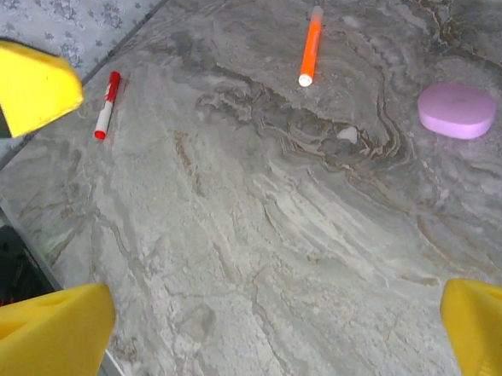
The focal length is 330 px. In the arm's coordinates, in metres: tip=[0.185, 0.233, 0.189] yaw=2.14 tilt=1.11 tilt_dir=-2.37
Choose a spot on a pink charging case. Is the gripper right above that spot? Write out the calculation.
Pink charging case: pixel (454, 111)
Where the gripper would land: (375, 363)
Gap right in the image ≈ 0.099 m
Gap up in the image ≈ 0.170 m
Image right, in the arm's axes = (cos(yaw), sin(yaw)) = (cos(2.14), sin(2.14)) = (-0.539, 0.842)
Image up, in the arm's axes = (-sin(yaw), cos(yaw)) = (-0.842, -0.539)
Move = gap right · image right + gap up · image up = 0.099 · (-0.539, 0.842) + 0.170 · (-0.842, -0.539) = (-0.197, -0.008) m
Goal = tip + move = (0.185, 0.233) + (-0.197, -0.008) = (-0.012, 0.225) m
Distance to move = √((-0.197)² + (-0.008)²) = 0.197 m
Lined up (within 0.02 m)? 0.197 ≥ 0.02, so no
